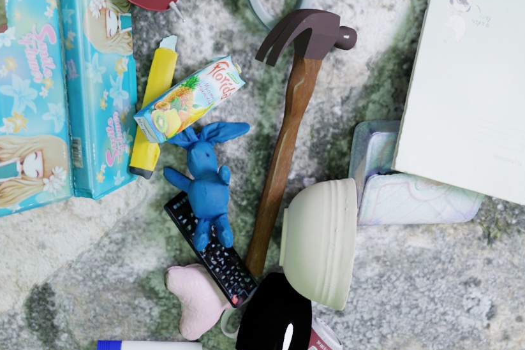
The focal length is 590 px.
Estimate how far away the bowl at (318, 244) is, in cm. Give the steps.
Endpoints: (345, 178), (334, 309)
Physical size: about 15.1 cm
Size in pixels = sqrt((345 - 334)^2 + (309 - 178)^2) = 131 px
Distance = focal length * physical size / size in pixels = 590 * 15.1 / 131 = 68.0 cm
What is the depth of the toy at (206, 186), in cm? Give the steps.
Endpoints: (217, 121), (197, 250)
Physical size: about 14.7 cm
Size in pixels = sqrt((217 - 197)^2 + (250 - 121)^2) = 131 px
Distance = focal length * physical size / size in pixels = 590 * 14.7 / 131 = 66.2 cm
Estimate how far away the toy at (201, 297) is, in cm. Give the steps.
Endpoints: (174, 266), (196, 339)
Physical size: about 9.5 cm
Size in pixels = sqrt((196 - 174)^2 + (339 - 266)^2) = 76 px
Distance = focal length * physical size / size in pixels = 590 * 9.5 / 76 = 73.8 cm
